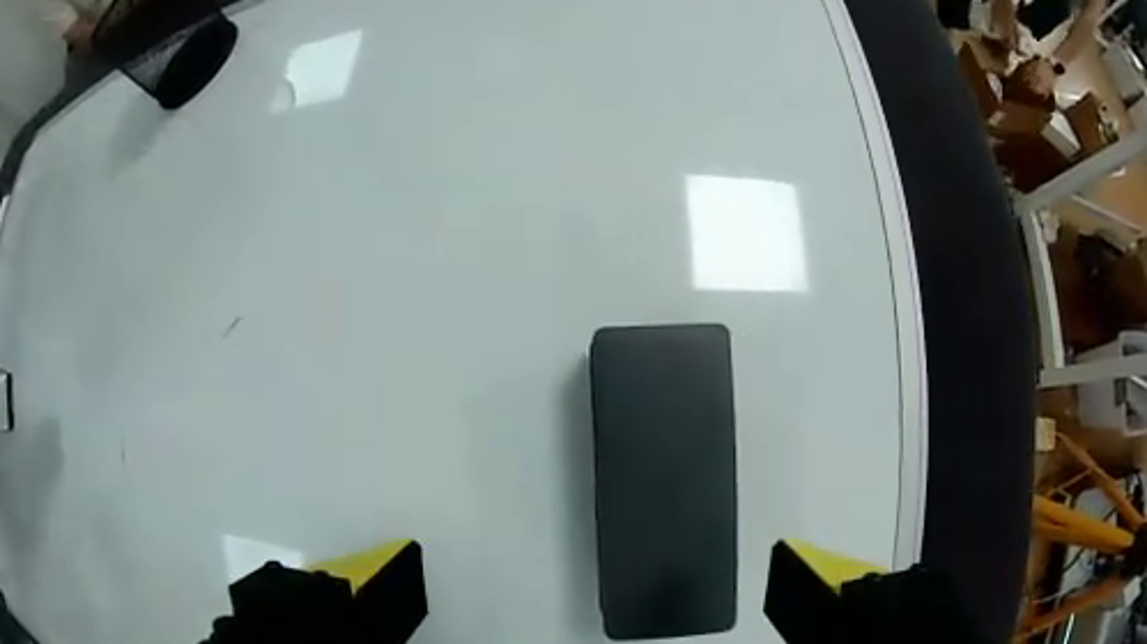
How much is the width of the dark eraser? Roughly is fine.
47 mm

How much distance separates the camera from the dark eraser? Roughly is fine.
153 mm

